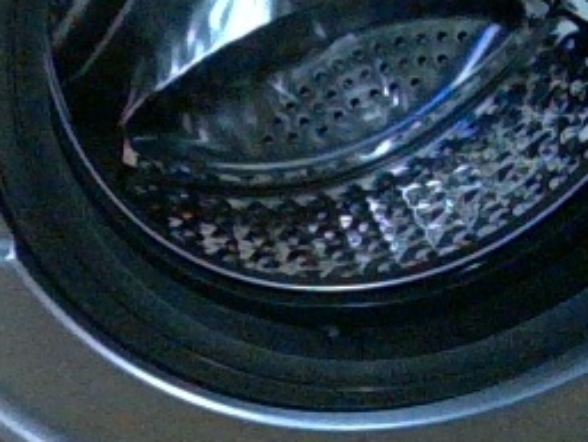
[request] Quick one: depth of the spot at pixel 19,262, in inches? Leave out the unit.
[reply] 16.4
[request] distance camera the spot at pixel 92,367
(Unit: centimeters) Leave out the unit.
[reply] 45.4
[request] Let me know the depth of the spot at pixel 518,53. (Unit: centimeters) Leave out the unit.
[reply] 86.8
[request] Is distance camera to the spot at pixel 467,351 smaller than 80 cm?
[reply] yes
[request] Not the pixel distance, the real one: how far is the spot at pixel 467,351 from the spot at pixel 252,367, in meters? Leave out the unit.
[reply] 0.117
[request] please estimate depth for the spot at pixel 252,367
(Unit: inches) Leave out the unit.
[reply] 19.1
